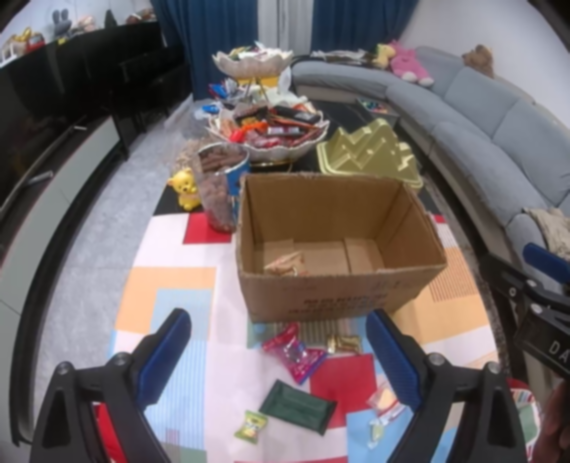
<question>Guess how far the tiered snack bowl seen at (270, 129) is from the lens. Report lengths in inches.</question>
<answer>18.2 in</answer>
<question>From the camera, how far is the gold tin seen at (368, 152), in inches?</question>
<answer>14.8 in</answer>
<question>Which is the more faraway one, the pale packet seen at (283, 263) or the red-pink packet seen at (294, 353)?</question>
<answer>The pale packet</answer>
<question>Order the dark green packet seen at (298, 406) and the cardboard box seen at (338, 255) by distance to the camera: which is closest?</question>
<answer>The dark green packet</answer>
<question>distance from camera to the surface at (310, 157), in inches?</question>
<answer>23.9 in</answer>
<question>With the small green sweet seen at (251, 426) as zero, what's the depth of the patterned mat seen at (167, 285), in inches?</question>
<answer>5.6 in</answer>
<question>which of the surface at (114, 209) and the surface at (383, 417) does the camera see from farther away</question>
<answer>The surface at (114, 209)</answer>
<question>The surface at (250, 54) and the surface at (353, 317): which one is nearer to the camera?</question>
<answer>The surface at (353, 317)</answer>
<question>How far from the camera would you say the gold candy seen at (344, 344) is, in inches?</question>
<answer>11.4 in</answer>
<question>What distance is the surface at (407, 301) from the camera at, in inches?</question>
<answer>11.5 in</answer>
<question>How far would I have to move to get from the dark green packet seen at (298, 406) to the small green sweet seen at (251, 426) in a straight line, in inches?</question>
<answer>2.7 in</answer>
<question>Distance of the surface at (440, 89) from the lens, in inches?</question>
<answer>58.3 in</answer>
